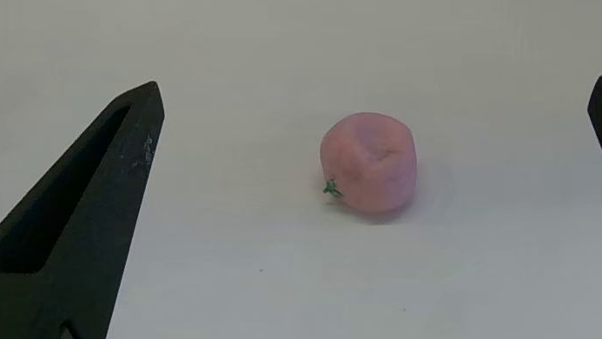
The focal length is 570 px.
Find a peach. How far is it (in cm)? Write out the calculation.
Position in the image: (367, 150)
Opposite edges: (368, 112), (368, 213)
Apparent size = 213 - 112 = 101 px
Real size ≈ 7.0 cm
Distance = focal length * real size / apparent size = 570 * 7.0 / 101 = 39.5 cm
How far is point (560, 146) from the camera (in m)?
0.44
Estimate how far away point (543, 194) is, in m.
0.40
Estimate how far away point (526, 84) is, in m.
0.49
